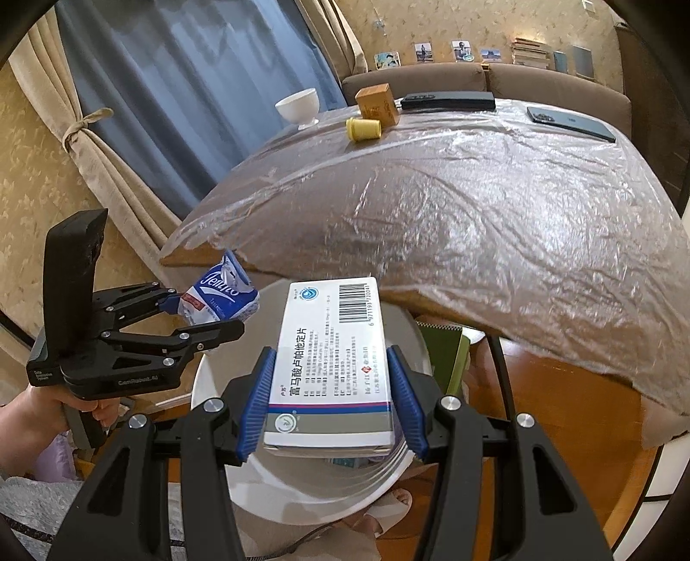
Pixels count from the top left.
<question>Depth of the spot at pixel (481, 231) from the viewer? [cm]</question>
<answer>16.5 cm</answer>
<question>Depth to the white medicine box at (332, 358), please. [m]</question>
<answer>0.114 m</answer>
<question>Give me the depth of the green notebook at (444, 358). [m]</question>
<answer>0.460 m</answer>
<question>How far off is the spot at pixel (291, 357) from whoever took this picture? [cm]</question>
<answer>11.6 cm</answer>
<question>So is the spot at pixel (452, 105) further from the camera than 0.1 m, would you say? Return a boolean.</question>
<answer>true</answer>
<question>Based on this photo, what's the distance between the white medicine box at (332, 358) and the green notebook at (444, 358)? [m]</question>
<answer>0.416 m</answer>
